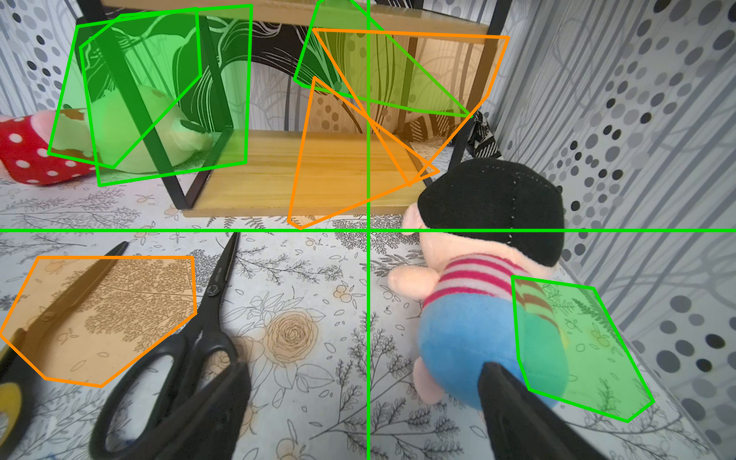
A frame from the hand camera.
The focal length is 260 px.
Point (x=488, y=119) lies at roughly 18 in from the camera.
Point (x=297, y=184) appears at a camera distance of 13 in.
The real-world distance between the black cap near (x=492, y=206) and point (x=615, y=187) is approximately 9 in.
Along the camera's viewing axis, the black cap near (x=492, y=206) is 7 in out.
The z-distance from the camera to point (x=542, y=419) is 3 in.
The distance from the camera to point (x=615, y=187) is 11 in.
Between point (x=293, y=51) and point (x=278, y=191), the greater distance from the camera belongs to point (x=293, y=51).
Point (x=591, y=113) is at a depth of 12 in.
